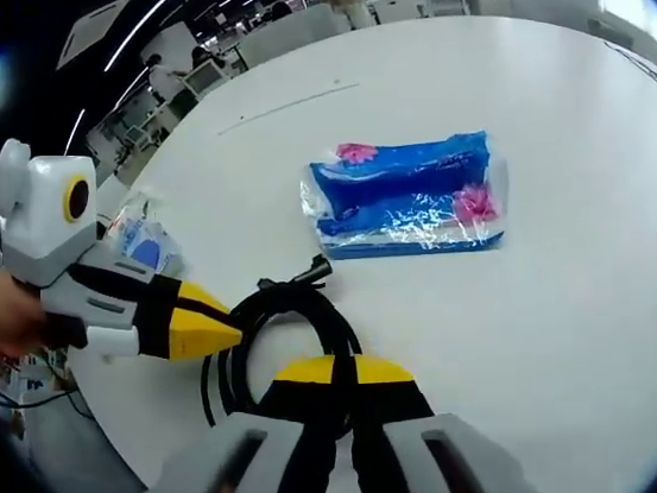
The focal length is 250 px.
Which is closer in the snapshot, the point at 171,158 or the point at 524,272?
the point at 524,272

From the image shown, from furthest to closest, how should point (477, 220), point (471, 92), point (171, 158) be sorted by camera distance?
point (171, 158) > point (471, 92) > point (477, 220)

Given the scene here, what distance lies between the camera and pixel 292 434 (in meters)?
0.052

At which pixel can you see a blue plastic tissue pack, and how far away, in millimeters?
(406,197), 163 millimeters

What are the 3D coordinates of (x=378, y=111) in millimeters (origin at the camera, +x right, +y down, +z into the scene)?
(57, -158, 258)

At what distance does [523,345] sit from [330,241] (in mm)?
141

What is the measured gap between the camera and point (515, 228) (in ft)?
0.432

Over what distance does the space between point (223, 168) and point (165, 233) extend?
12.4 cm

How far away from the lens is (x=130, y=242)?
0.321m

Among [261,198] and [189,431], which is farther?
[261,198]

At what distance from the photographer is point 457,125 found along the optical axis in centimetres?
20.0

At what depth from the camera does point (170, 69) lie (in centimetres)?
228.6

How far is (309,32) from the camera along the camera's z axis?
187.7cm

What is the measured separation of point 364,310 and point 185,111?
3990 millimetres

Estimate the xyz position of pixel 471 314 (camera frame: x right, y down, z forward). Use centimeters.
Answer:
(7.9, 3.8, 12.0)

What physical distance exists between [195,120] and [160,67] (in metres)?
3.226

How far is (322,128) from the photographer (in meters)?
0.278

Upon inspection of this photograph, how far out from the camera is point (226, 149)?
36.6 cm

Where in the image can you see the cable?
(272,322)
